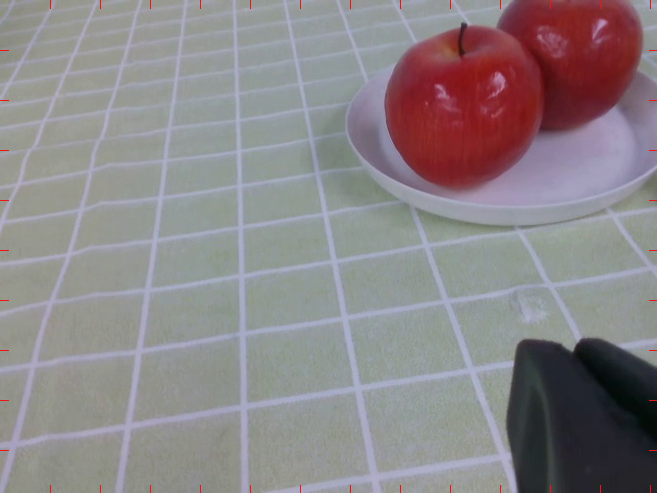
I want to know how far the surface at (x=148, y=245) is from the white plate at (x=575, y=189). I'd say 24 cm.
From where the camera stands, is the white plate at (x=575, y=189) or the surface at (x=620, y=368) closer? The closer one is the surface at (x=620, y=368).
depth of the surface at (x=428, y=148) I'd say 32 cm.
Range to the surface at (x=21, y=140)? Around 45 cm.
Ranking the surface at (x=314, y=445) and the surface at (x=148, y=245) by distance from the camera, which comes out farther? I think the surface at (x=148, y=245).
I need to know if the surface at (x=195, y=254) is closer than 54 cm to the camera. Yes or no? Yes.
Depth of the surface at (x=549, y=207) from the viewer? Approximately 31 cm.
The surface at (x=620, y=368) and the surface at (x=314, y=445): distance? Around 17 cm, point to point.
